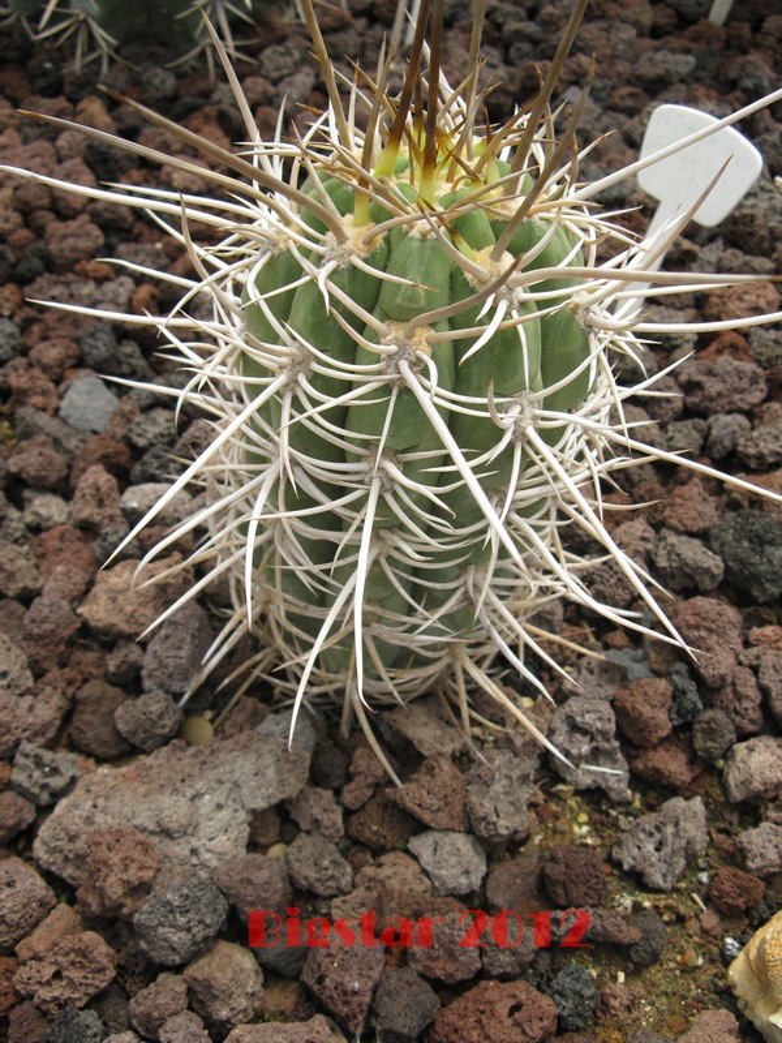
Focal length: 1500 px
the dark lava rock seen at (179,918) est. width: 2.6 cm.
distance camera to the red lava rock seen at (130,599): 47.9 cm.
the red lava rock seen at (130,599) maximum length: 3.6 cm.
